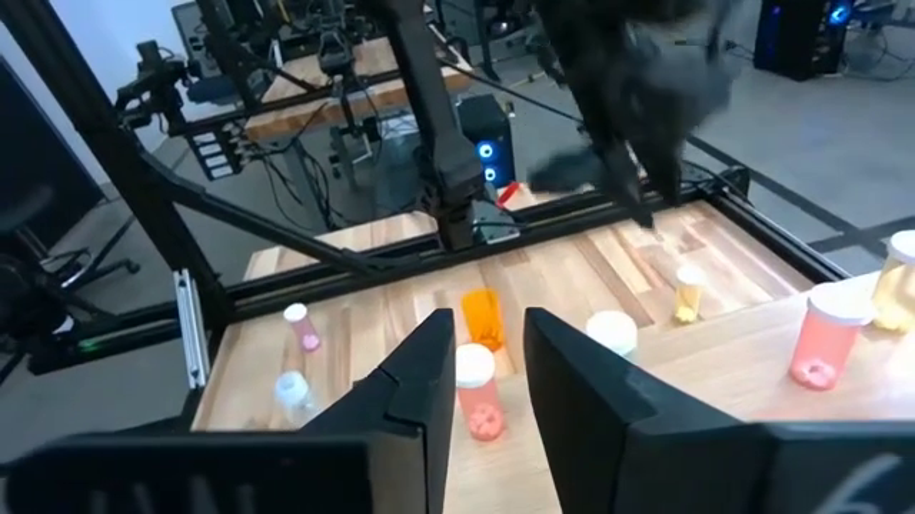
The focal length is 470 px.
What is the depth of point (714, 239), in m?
0.612
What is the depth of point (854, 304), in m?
0.235
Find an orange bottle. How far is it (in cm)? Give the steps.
Pixel: (481, 317)
Edges: (465, 324), (501, 317)
Size in the image = √((501 - 465)² + (324 - 317)²) = 37 px
True size ≈ 4.0 cm
Distance from the camera = focal length · true size / size in the image = 470 · 4.0 / 37 = 50.8 cm
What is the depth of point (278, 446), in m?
0.034
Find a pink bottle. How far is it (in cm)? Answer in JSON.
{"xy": [479, 396], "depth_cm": 25.8}
